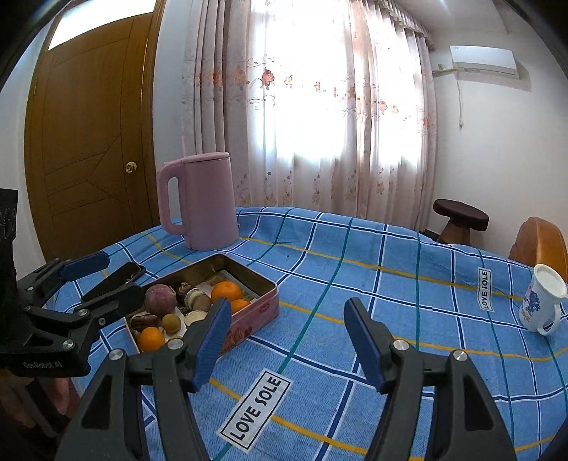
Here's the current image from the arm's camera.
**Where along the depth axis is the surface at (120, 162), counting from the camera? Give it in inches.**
The camera is 31.0 in from the surface at (120, 162).

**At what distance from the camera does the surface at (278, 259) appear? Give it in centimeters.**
Close to 44.0 cm.

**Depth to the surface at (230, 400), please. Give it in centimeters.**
Depth: 17.5 cm.

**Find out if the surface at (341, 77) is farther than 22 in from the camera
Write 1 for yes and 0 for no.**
1

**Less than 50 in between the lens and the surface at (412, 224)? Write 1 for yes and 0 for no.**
0

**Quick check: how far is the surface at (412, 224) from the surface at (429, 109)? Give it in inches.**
Around 51.4 in.

